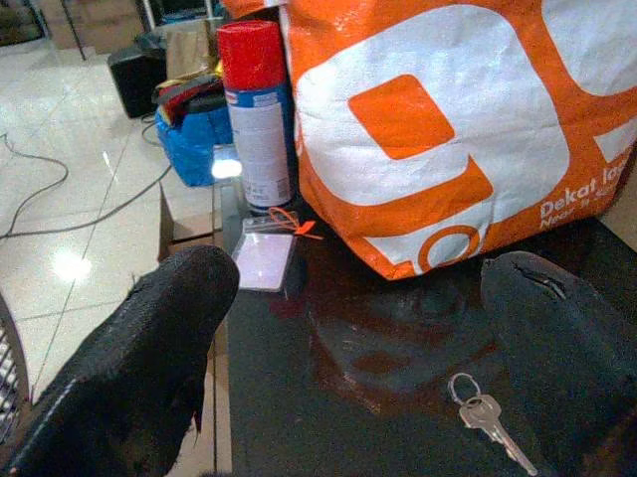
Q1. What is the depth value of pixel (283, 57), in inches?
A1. 14.9

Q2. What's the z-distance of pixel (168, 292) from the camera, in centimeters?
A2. 7.3

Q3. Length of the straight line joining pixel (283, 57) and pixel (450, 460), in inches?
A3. 14.1

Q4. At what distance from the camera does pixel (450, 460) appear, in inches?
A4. 10.1

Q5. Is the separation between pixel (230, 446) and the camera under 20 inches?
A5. yes

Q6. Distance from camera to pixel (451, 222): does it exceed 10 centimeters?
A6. yes

